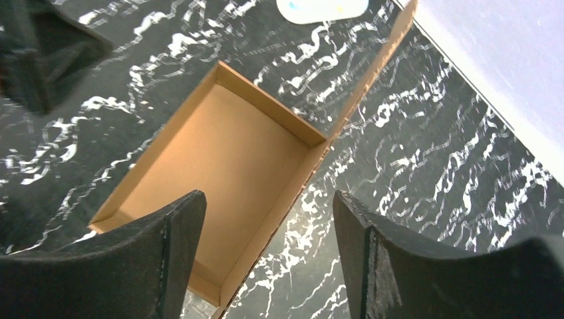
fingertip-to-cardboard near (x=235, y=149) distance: 29.3 cm.
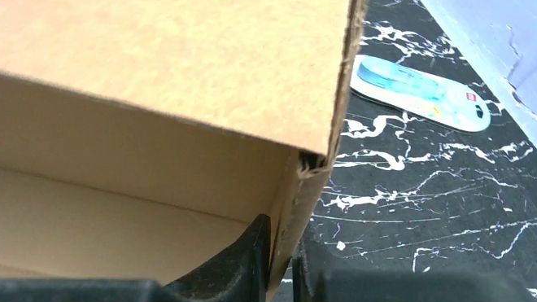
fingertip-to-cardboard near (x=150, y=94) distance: 9.3 cm.
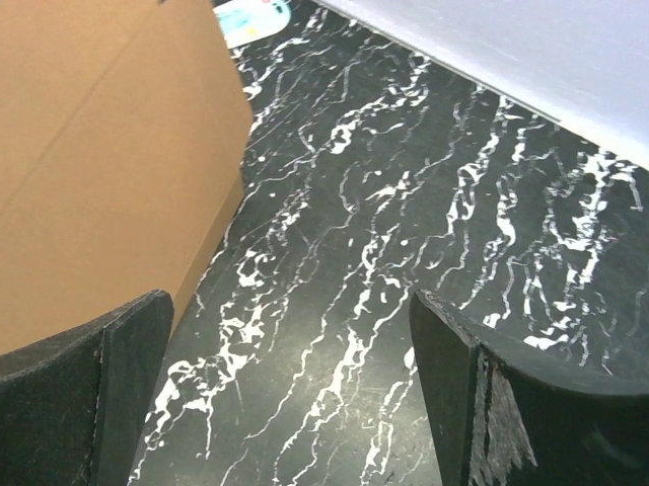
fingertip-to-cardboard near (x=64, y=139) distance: 17.1 cm.
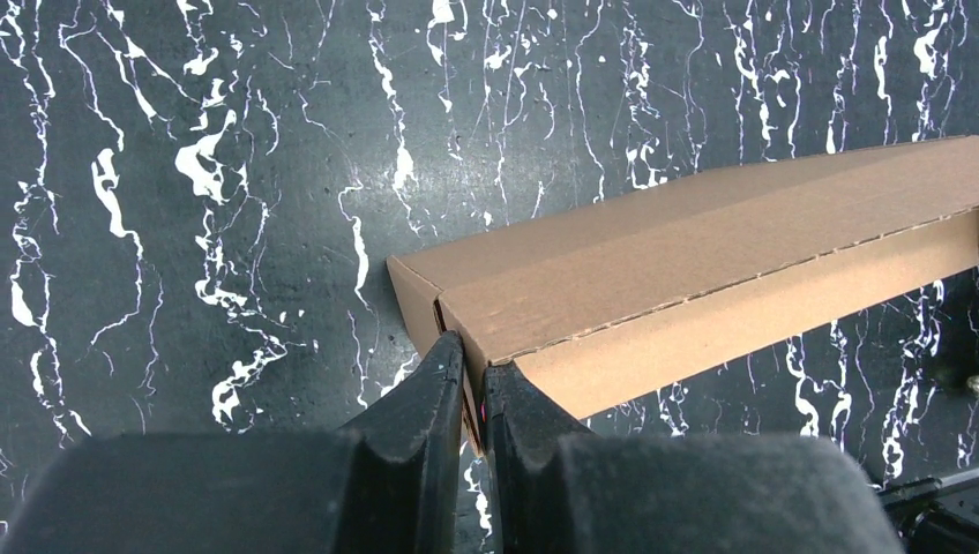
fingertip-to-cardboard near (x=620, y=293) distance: 5.1 cm.
